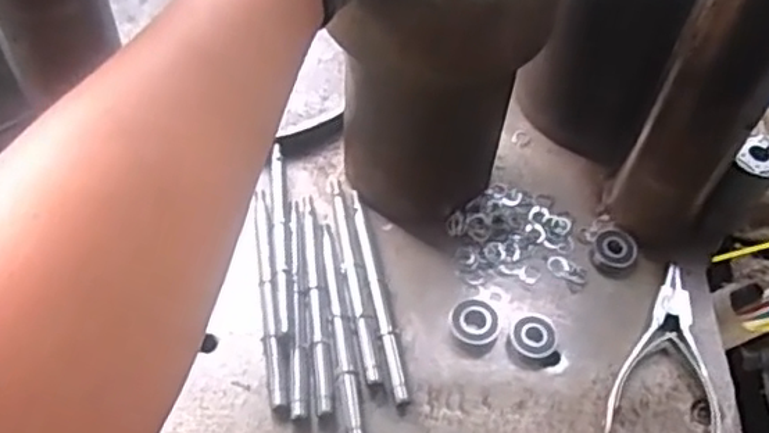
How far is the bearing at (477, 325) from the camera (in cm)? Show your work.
Opposite edges: (449, 322), (498, 322)
Physical size: about 3.2 cm
Size in the image = 498 - 449 = 49 px
Focal length: about 790 px
Distance from the camera = focal length * physical size / size in the image = 790 * 3.2 / 49 = 51.6 cm
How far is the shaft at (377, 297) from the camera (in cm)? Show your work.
Opposite edges: (355, 191), (404, 404)
Physical size: about 14.9 cm
Size in the image = sqrt((404 - 355)^2 + (404 - 191)^2) = 219 px
Distance from the camera = focal length * physical size / size in the image = 790 * 14.9 / 219 = 53.7 cm
